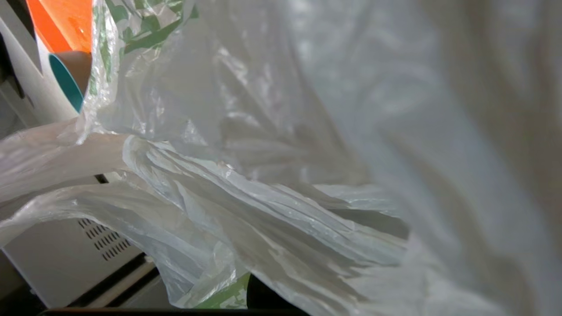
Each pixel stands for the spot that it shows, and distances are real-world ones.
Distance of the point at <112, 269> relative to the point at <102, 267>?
0.029 m
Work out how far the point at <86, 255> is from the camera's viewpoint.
0.844 m
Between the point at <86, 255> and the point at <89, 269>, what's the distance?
0.043 m
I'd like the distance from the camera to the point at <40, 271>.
0.774 m
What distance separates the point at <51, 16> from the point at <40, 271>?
0.661 m
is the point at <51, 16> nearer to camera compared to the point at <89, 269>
yes
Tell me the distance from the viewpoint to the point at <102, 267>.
0.860 m
